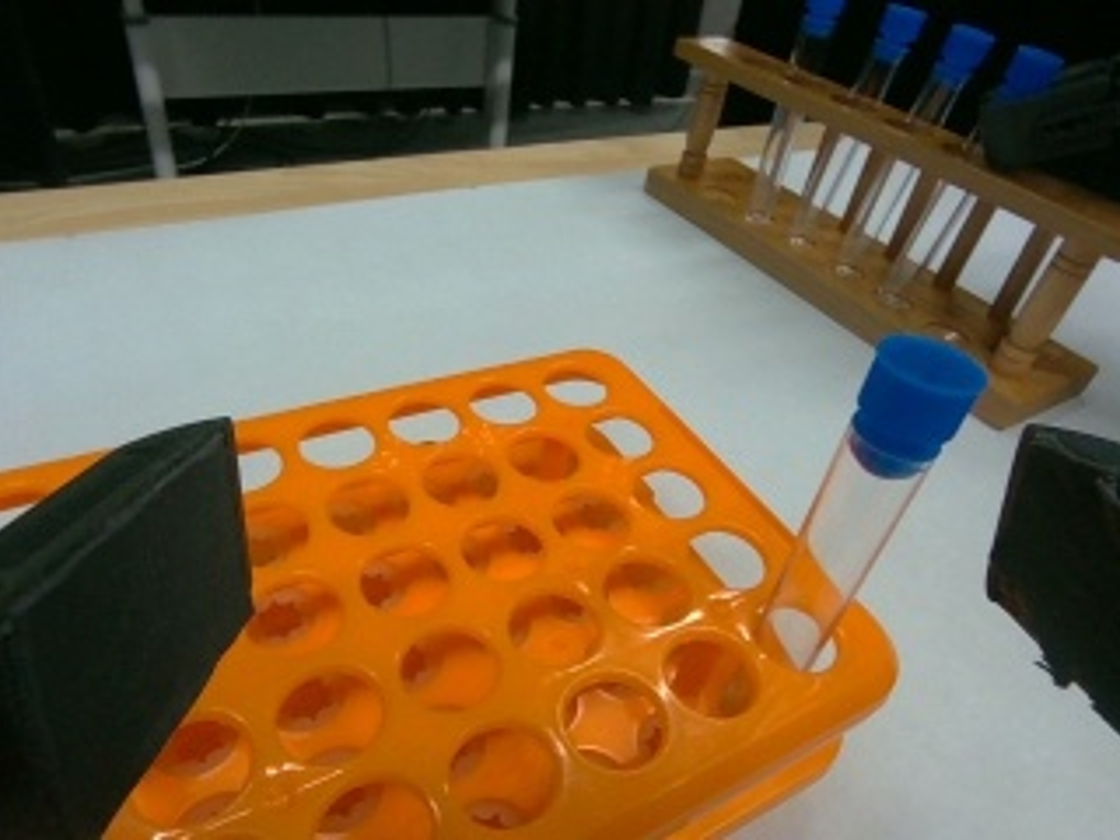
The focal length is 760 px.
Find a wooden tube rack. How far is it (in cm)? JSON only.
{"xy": [1083, 229], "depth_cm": 26.6}
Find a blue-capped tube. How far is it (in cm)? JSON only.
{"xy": [925, 386], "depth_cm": 11.2}
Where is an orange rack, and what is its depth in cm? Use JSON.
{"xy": [502, 673], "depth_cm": 14.2}
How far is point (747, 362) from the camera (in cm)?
32.4
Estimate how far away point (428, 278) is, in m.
0.34
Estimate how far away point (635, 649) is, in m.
0.15
